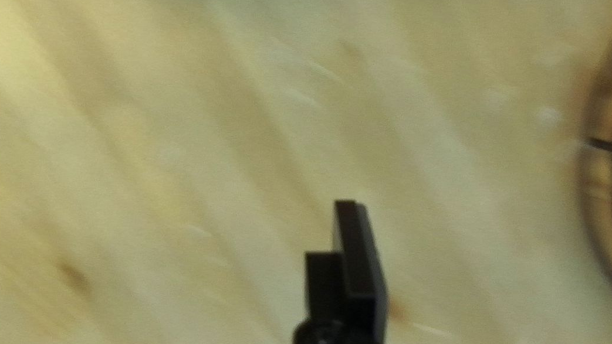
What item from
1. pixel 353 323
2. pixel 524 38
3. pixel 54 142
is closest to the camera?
pixel 353 323

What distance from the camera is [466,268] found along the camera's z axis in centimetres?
35.0

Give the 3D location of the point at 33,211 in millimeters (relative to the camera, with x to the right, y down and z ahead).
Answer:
(-143, 21, 321)

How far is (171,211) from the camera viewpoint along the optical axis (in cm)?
32.9

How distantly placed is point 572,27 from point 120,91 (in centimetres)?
24.2

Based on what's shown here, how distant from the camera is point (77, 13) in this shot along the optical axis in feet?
1.031

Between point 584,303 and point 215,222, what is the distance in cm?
21.9

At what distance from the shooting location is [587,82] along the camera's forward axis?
1.139 feet

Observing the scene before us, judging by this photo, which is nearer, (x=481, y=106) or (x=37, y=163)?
(x=37, y=163)

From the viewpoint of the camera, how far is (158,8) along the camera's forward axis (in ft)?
1.044

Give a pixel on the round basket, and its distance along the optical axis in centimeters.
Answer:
[598,168], 33.5 centimeters

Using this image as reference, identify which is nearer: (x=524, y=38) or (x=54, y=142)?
(x=54, y=142)

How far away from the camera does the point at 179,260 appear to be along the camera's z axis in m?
0.332

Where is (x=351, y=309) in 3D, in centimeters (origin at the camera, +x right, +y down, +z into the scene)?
(0.8, 2.5, 10.9)

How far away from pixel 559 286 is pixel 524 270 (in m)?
0.024

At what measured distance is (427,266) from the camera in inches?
13.68

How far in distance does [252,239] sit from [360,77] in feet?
0.343

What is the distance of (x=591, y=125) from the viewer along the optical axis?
1.128 ft
